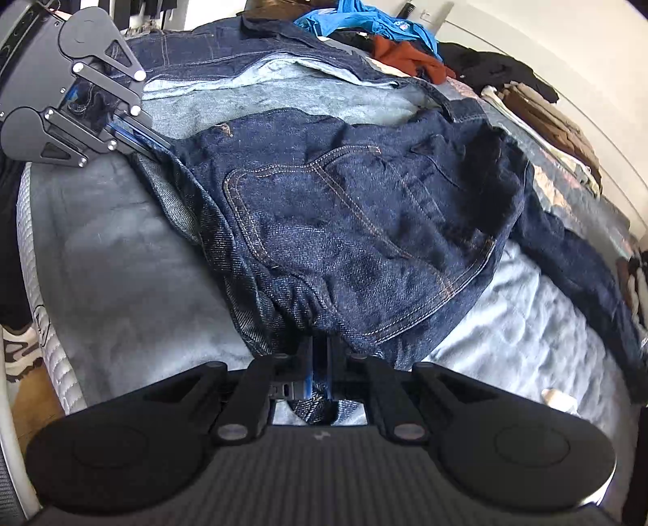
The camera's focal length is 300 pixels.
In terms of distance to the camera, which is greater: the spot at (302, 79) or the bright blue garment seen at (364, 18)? The bright blue garment seen at (364, 18).
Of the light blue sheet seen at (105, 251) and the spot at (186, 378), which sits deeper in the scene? The light blue sheet seen at (105, 251).
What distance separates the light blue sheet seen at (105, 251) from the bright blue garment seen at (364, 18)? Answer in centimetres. Around 124.1 centimeters.
